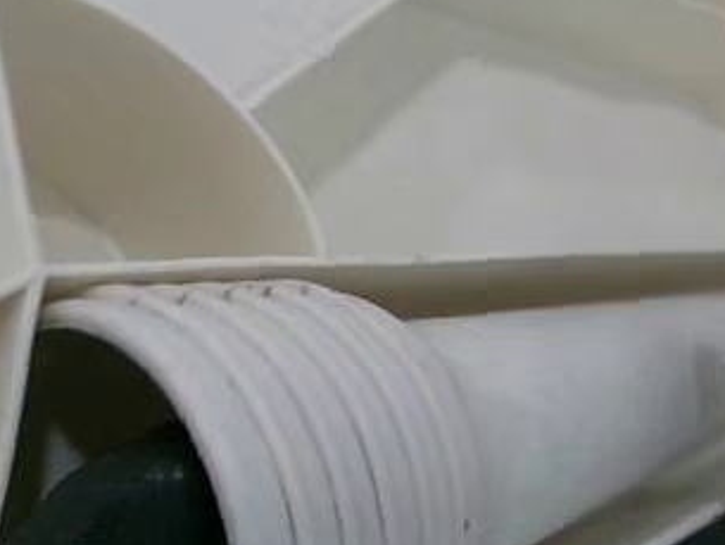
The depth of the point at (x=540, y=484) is 10.8 cm.
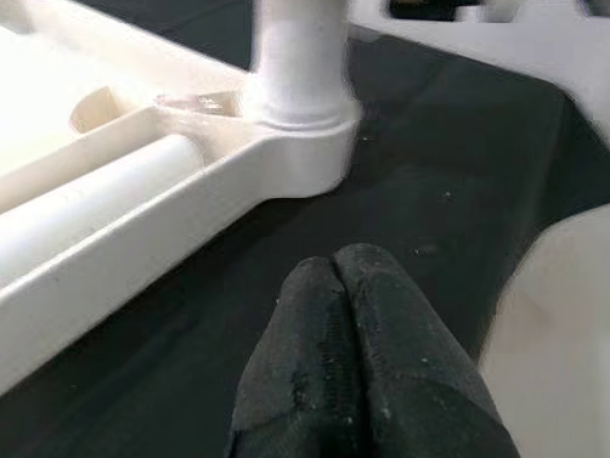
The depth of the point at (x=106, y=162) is 23.3 cm.
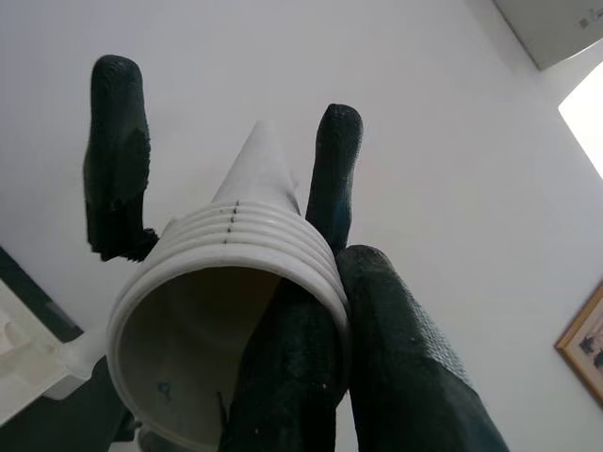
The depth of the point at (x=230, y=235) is 6.9 cm.
